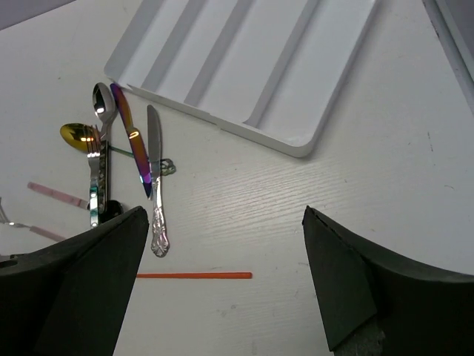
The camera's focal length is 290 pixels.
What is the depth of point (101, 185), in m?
0.433
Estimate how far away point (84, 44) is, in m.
0.527
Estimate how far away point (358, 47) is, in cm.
39.4
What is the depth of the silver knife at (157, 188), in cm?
43.8
